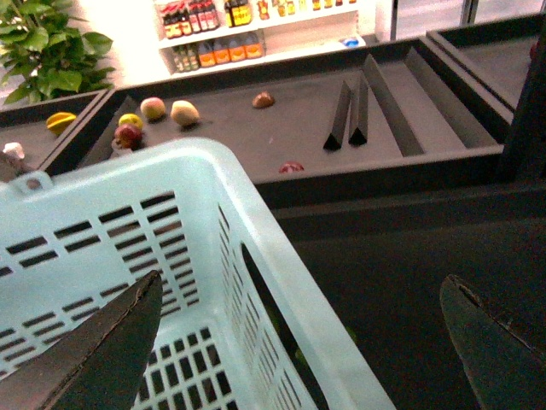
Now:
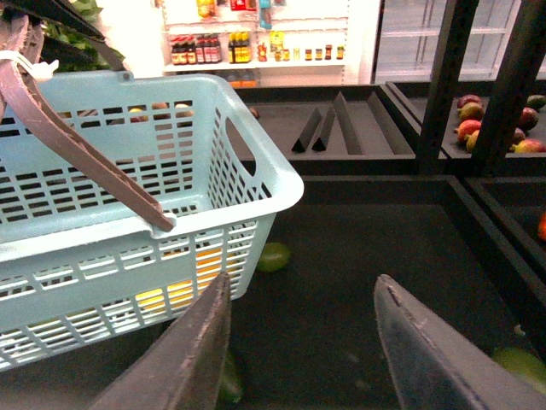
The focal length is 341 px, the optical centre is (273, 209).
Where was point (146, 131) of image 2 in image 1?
[102, 257]
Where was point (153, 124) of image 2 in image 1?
[111, 244]
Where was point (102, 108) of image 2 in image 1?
[5, 247]
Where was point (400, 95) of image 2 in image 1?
[449, 47]
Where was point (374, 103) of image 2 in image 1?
[416, 63]
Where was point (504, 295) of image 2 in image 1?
out of view
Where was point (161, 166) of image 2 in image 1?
hidden
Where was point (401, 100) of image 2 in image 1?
[452, 55]
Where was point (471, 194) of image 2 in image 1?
out of view
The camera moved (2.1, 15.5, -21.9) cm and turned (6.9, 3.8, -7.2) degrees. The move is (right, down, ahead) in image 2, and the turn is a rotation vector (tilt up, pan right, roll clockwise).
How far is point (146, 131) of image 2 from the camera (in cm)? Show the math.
Same point in image 1: (102, 257)
Lens distortion: small
Corrected for the turn = (102, 257) rotated by (-6.9, -3.8, 7.2) degrees = (61, 277)
Shift in y = 277 - 131 = 146 px
Pixels from centre = 277 - 209 = 68 px
Depth = (focal length · move down - pixels from centre · move ahead) / shift = (341 · 15.5 - 68 · (-21.9)) / 146 = (5285.5 - (-1489.2)) / 146 = 6774.7 / 146 = 46.4 cm
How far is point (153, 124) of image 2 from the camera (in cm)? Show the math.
Same point in image 1: (111, 244)
Lens distortion: small
Corrected for the turn = (111, 244) rotated by (-6.9, -3.8, 7.2) degrees = (73, 265)
Shift in y = 265 - 124 = 141 px
Pixels from centre = 265 - 209 = 56 px
Depth = (focal length · move down - pixels from centre · move ahead) / shift = (341 · 15.5 - 56 · (-21.9)) / 141 = (5285.5 - (-1226.4)) / 141 = 6511.9 / 141 = 46.2 cm
